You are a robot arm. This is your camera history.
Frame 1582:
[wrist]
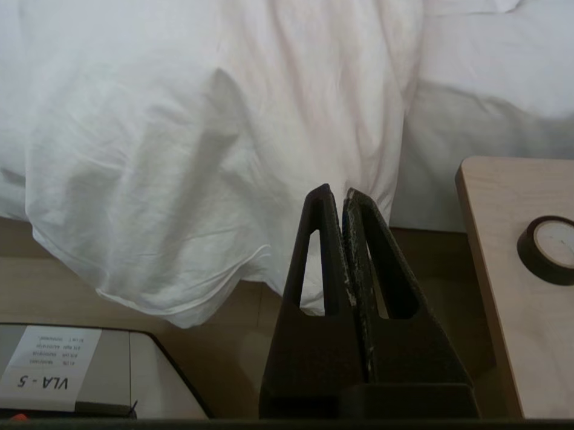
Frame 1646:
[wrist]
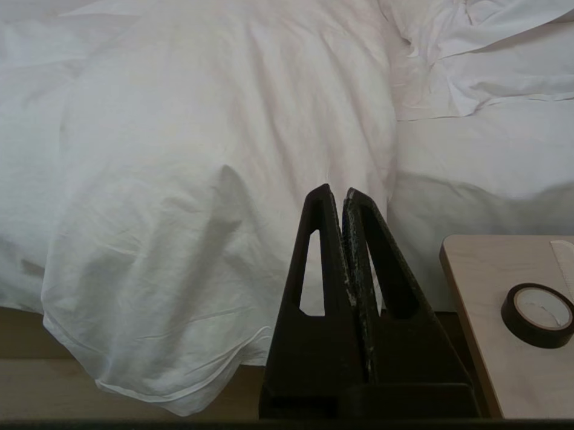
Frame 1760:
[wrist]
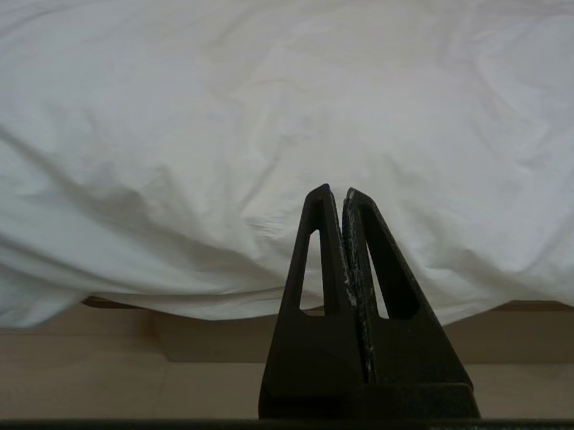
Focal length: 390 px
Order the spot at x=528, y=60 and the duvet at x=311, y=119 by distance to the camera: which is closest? The duvet at x=311, y=119
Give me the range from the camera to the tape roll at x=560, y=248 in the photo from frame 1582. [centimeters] 29.7 centimetres
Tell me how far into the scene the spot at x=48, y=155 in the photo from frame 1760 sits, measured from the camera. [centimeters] 42.4 centimetres
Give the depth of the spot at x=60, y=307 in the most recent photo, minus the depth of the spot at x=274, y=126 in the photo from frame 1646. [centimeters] 19.0 centimetres
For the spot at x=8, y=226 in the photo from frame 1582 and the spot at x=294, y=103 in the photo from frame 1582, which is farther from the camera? The spot at x=8, y=226 in the photo from frame 1582
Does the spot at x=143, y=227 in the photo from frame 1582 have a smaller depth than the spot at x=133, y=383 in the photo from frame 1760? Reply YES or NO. YES
